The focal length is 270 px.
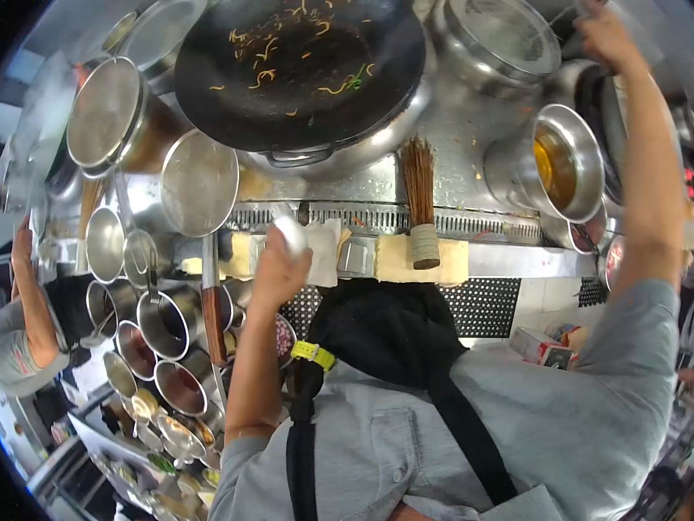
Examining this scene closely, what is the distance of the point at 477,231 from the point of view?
0.587 metres

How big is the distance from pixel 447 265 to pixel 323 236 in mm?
257

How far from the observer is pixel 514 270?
556 mm

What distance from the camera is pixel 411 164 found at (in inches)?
19.99

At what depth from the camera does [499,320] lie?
133.1cm

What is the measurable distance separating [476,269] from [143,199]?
32.53 inches

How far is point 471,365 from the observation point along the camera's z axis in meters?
0.237

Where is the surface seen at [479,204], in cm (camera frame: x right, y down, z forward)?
(31.3, -13.5, 57.3)

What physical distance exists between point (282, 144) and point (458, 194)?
1.354ft

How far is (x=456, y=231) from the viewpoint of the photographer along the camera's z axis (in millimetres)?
589

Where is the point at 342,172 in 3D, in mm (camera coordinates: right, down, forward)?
(-11, -190, 561)

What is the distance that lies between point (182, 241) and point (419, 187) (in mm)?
527

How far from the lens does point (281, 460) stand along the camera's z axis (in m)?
0.184

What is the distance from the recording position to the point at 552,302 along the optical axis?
4.407 feet

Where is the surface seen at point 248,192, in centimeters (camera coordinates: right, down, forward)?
(-22.7, -15.4, 57.0)

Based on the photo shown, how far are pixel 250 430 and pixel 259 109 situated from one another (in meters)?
0.519

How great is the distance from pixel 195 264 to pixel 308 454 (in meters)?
0.482

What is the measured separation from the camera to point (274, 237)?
15.52 inches
